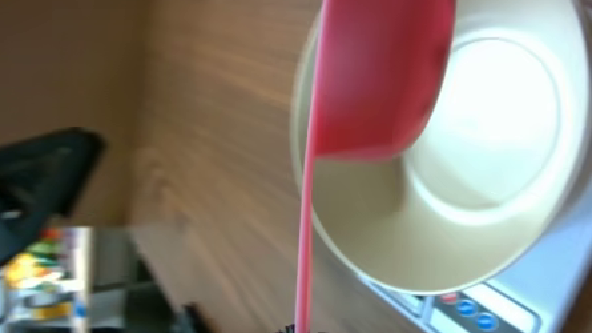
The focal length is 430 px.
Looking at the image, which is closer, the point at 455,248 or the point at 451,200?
the point at 455,248

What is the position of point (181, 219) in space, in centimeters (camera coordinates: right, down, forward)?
(-19.0, 8.8, 71.7)

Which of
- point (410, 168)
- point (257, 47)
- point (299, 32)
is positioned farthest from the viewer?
point (257, 47)

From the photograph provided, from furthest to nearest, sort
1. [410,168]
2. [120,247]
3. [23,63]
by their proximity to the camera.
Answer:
1. [120,247]
2. [23,63]
3. [410,168]

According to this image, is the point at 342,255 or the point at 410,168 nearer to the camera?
the point at 342,255

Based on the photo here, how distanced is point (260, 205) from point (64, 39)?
577 mm

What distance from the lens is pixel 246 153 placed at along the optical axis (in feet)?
1.75

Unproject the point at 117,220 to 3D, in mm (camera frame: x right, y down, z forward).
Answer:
(-412, 126, 997)

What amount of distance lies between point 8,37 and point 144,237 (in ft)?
1.43

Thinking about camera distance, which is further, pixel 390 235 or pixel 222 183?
pixel 222 183

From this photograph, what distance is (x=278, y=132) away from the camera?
1.560 feet

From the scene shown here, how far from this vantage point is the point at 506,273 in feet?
0.79

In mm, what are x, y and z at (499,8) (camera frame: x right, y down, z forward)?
(100, -77, 215)

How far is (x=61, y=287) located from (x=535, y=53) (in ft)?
8.05

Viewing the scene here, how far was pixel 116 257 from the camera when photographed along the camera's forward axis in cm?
227.8

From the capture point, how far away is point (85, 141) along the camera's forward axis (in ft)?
0.91

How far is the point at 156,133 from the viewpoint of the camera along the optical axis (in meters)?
0.82

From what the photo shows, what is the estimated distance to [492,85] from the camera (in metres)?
0.23

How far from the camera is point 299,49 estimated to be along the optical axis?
0.44m

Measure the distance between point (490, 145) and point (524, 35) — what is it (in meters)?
0.06

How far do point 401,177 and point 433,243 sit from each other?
5.5 centimetres

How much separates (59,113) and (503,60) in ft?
2.82

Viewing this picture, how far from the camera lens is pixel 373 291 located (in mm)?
356
